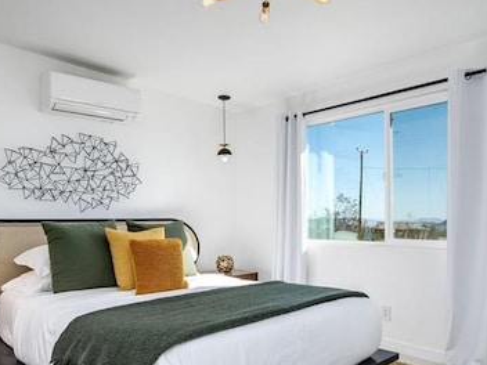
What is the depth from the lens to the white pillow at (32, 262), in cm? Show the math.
Edge pixels: (13, 260), (50, 260)
Physical span across the view ≈ 26.3 cm
Span in pixels = 50 - 13 = 37 px
Focal length ≈ 420 px
Distance from the camera = focal length * physical span / span in pixels = 420 * 26.3 / 37 = 298.5 cm
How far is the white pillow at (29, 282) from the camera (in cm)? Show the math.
Edge pixels: (0, 287), (51, 284)
Physical span across the view ≈ 35.3 cm
Span in pixels = sqrt((51 - 0)^2 + (287 - 284)^2) = 51 px
Distance from the camera = focal length * physical span / span in pixels = 420 * 35.3 / 51 = 290.7 cm
